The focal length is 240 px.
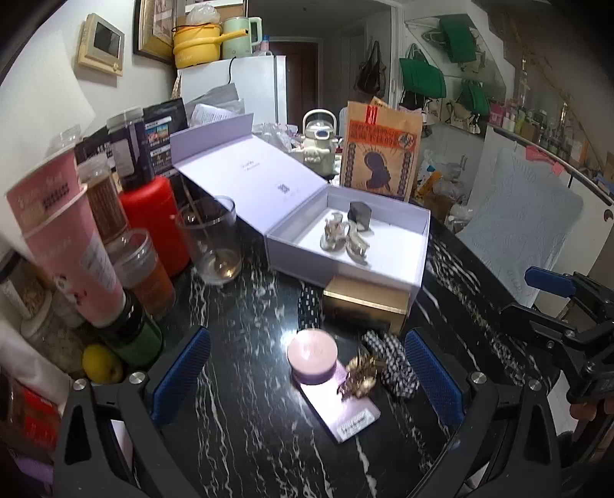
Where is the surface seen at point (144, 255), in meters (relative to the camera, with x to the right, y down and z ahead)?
(-0.197, -0.004, 0.237)

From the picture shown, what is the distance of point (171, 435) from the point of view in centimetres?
16.5

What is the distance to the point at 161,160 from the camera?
343 mm

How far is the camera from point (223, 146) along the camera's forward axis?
41.6cm

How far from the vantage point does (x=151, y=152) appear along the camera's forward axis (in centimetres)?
32.4

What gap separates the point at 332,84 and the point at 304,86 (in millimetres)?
637

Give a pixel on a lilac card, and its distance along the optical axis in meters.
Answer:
[345, 416], 0.185 meters

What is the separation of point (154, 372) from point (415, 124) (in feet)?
1.616

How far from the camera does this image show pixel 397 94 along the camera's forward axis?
5.050 ft

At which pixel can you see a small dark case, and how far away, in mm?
(360, 217), 421 mm

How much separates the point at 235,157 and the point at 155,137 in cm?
16.6

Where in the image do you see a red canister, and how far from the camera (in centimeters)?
(153, 222), 27.9 centimeters

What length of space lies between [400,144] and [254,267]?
1.168 feet

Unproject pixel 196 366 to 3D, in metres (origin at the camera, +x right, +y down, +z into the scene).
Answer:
(-0.049, 0.048, 0.090)

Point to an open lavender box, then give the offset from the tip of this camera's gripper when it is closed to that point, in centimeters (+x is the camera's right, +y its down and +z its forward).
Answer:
[416,245], offset (20.6, -6.0, 27.6)

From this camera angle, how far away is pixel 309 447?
172mm

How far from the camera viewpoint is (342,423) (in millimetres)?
179

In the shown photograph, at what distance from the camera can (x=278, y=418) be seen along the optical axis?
0.643ft

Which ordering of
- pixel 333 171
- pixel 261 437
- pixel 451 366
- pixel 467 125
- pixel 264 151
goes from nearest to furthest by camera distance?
pixel 451 366 → pixel 261 437 → pixel 264 151 → pixel 333 171 → pixel 467 125

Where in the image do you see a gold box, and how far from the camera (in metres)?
[364,307], 0.255 metres

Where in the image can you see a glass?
[211,241]

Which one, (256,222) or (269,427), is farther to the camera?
(256,222)
